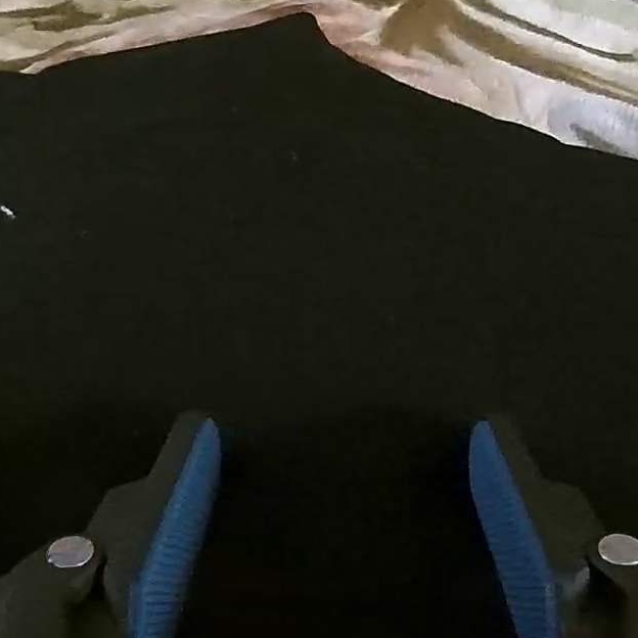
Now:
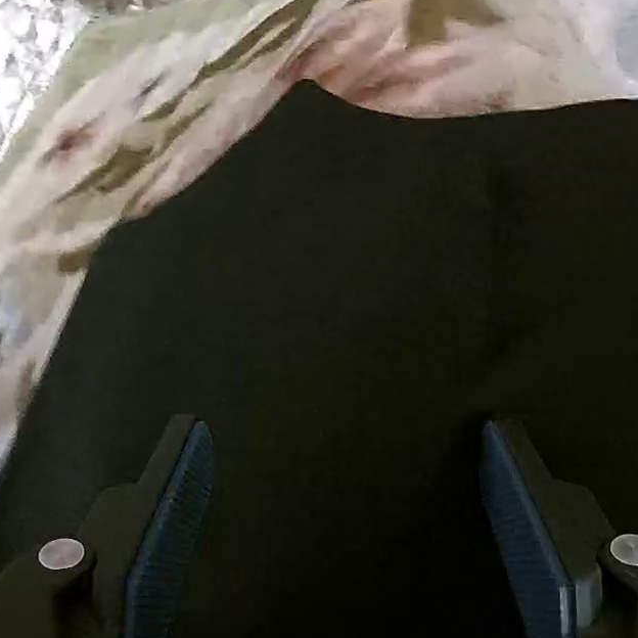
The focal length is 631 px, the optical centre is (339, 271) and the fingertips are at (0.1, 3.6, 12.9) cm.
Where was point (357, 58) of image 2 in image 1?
[335, 32]
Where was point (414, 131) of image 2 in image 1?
[392, 85]
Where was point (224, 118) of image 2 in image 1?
[186, 21]
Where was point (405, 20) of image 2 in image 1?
[381, 29]
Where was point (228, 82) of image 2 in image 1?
[194, 1]
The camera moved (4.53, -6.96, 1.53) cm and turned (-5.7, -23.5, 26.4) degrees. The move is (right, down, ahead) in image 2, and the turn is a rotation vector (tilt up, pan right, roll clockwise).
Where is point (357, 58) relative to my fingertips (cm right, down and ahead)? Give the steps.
Match in image 1: (335, 32)
Lens distortion: small
Without the rotation = (335, 32) rotated by (5.7, 23.5, -26.4) degrees = (467, -87)
Parallax in y = -87 − 58 = -145 px
Pixels from centre = -87 − 271 = -358 px
Depth = (focal length × move down − pixels from centre × move ahead) / parallax = (631 × (-6.96) − (-358) × 1.53) / (-145) = (-4391.76 − (-547.74)) / (-145) = -3844.02 / (-145) = 26.5 cm
Right of the camera ≈ 0.8 cm
Down from the camera ≈ -9.3 cm
From the fingertips = (right, down, depth) − fingertips = (0.8, -9.3, 26.5) − (0.1, 3.6, 12.9) = (0.7, -12.9, 13.6) cm
Would closing now pinch that exact spot? no
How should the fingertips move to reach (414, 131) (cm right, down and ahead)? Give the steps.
Match in image 1: (392, 85)
Lens distortion: small
Without the rotation = (392, 85) rotated by (5.7, 23.5, -26.4) degrees = (552, -75)
Parallax in y = -75 − 131 = -206 px
Pixels from centre = -75 − 271 = -346 px
Depth = (focal length × move down − pixels from centre × move ahead) / parallax = (631 × (-6.96) − (-346) × 1.53) / (-206) = (-4391.76 − (-529.38)) / (-206) = -3862.38 / (-206) = 18.7 cm
Right of the camera = (x − centre x) × depth / focal length = (414 − 339) × 18.7 / 631 = 2.2 cm
Down from the camera = (y − centre y) × depth / focal length = (131 − 271) × 18.7 / 631 = -4.1 cm
From the fingertips = (right, down, depth) − fingertips = (2.2, -4.1, 18.7) − (0.1, 3.6, 12.9) = (2.1, -7.7, 5.8) cm
Would closing now pinch that exact spot? no
